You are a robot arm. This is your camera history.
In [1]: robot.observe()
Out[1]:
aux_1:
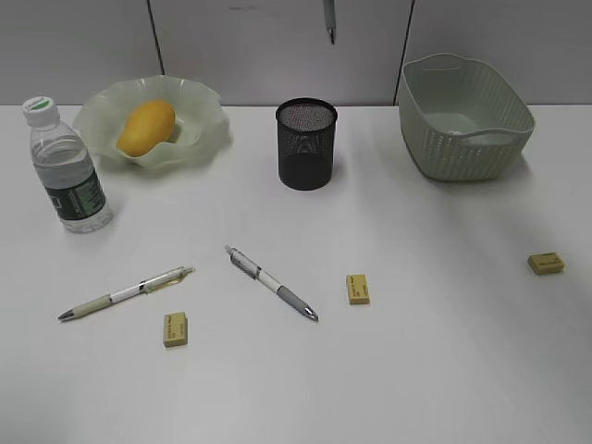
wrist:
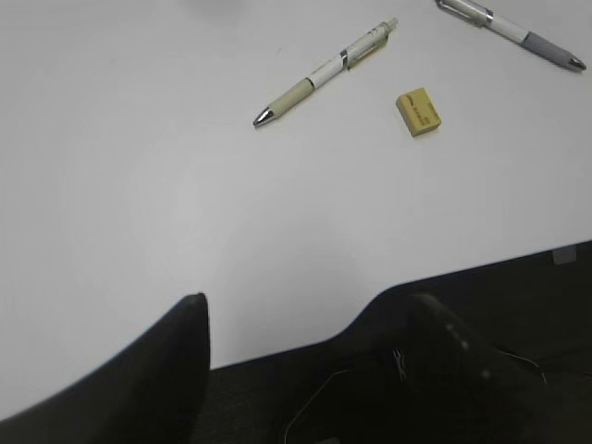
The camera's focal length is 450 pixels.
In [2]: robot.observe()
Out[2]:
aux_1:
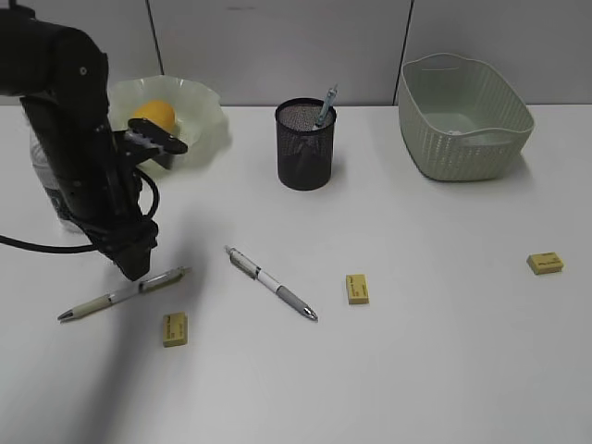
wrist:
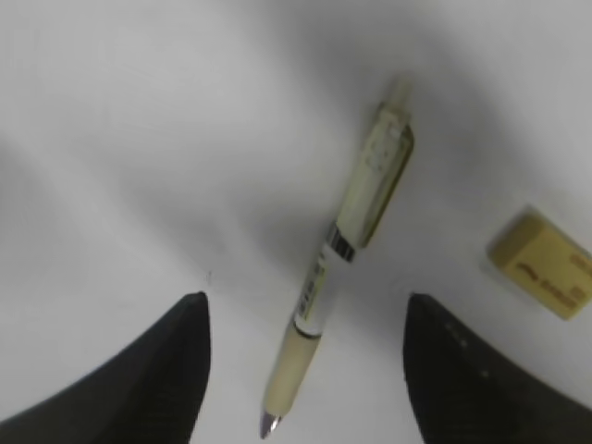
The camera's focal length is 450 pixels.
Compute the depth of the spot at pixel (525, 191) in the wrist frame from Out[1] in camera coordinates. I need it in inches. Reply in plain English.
Depth: 13.4 inches.
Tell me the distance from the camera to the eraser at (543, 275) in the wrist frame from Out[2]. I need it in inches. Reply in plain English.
Looks like 6.2 inches.
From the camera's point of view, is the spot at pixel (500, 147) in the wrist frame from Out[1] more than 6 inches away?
Yes
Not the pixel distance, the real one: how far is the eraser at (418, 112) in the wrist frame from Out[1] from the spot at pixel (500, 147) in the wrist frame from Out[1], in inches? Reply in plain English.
About 2.7 inches, straight-line.
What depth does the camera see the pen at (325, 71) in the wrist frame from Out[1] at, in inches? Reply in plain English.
13.7 inches from the camera.
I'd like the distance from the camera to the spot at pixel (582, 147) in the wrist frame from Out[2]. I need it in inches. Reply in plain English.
Approximately 6.0 inches.
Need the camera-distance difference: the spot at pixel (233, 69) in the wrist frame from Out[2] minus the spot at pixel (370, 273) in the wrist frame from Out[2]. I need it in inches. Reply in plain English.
Something like -1.0 inches.
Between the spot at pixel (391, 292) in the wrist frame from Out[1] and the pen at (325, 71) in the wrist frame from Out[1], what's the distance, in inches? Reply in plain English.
It comes to 6.8 inches.
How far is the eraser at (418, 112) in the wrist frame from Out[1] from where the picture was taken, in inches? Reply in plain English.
13.4 inches, roughly.
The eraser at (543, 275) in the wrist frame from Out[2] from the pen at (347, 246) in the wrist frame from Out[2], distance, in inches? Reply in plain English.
They're about 2.7 inches apart.
